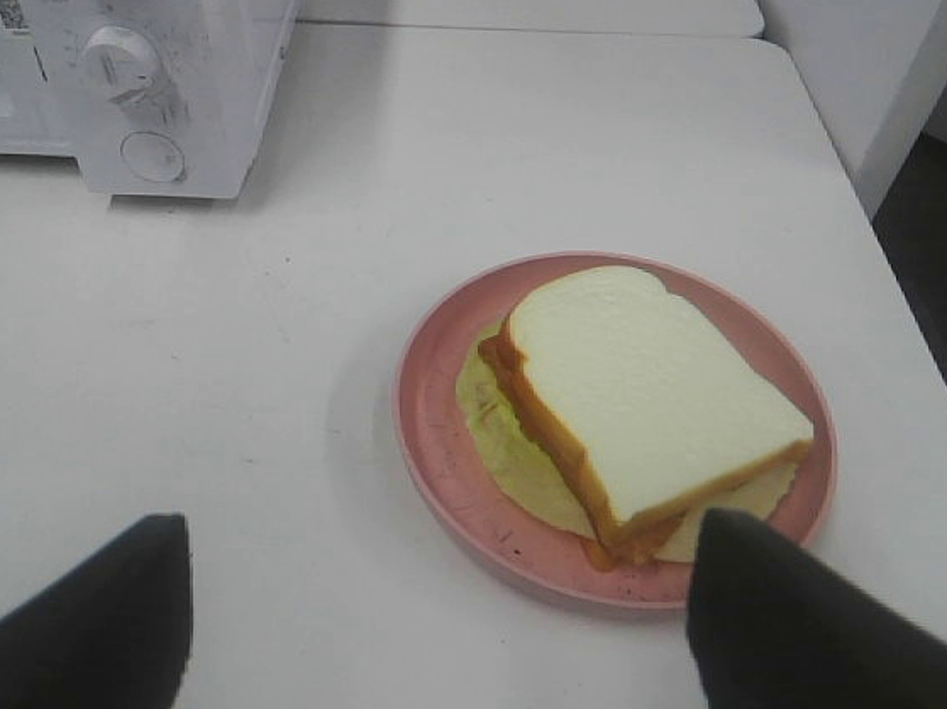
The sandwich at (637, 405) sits 10.7 inches from the gripper's fingertips.
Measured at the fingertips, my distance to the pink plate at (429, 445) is 11.4 inches.
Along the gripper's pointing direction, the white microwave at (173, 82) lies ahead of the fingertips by 14.9 inches.
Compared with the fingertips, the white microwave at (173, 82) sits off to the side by 5.3 inches to the left.
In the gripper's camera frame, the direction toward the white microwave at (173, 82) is up.
